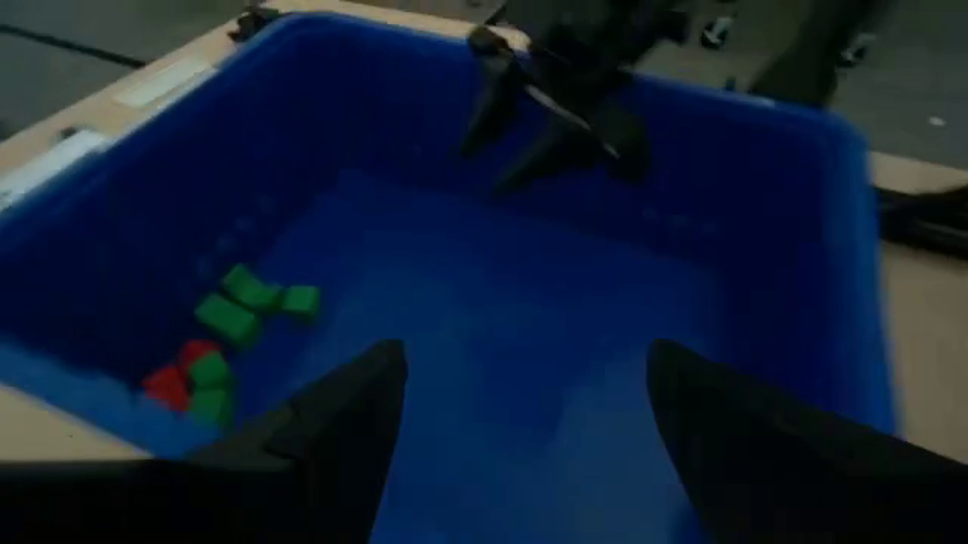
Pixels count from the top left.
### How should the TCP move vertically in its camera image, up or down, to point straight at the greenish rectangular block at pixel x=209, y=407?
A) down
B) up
A

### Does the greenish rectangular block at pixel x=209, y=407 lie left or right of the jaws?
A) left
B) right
A

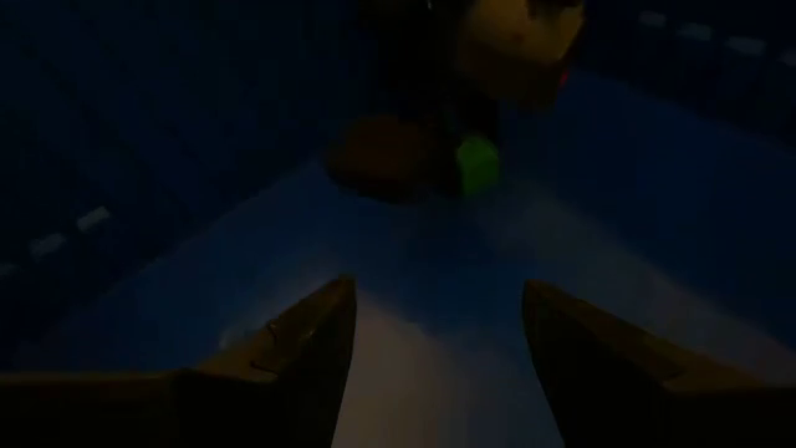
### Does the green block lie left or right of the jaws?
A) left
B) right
B

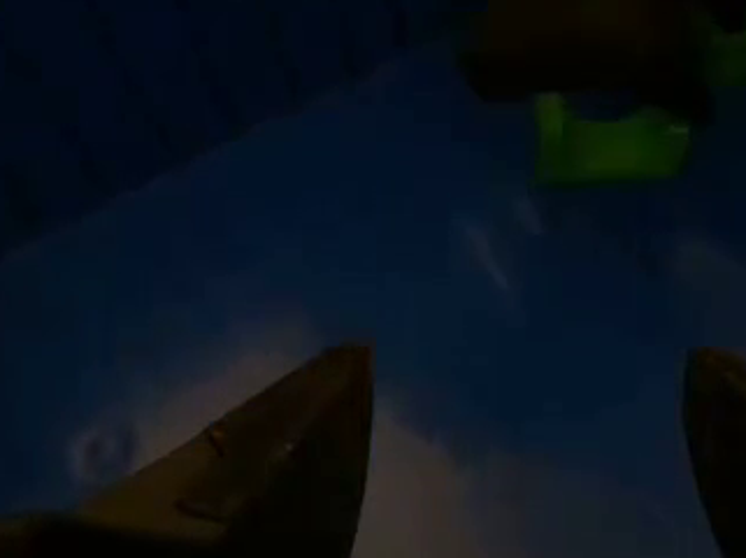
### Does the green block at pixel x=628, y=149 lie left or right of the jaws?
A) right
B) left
A

